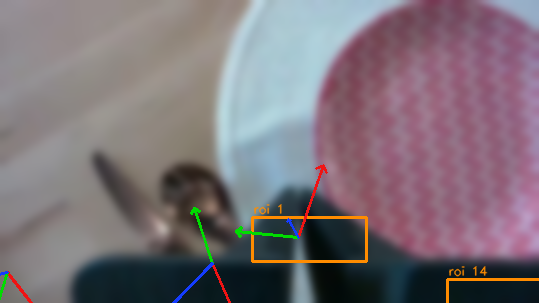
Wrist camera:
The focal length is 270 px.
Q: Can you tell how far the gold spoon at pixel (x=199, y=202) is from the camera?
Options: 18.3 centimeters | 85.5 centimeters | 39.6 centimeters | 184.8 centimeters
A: 18.3 centimeters
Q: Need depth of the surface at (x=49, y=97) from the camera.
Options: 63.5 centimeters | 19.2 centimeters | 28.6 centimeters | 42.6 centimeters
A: 19.2 centimeters
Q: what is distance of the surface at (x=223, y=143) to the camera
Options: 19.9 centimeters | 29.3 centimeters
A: 19.9 centimeters
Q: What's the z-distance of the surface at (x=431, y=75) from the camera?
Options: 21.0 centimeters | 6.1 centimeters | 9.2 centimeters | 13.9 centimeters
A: 21.0 centimeters
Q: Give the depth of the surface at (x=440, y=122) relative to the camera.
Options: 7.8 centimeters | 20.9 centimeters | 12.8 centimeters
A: 20.9 centimeters
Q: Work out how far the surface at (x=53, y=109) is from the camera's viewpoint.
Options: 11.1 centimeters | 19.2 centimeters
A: 19.2 centimeters
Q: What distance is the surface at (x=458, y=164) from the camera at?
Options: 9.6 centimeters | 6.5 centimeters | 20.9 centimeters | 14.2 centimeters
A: 20.9 centimeters
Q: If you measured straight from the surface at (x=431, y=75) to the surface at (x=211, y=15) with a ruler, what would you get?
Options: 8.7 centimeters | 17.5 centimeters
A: 17.5 centimeters
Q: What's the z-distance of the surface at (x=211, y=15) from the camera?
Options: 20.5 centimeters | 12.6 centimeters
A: 20.5 centimeters
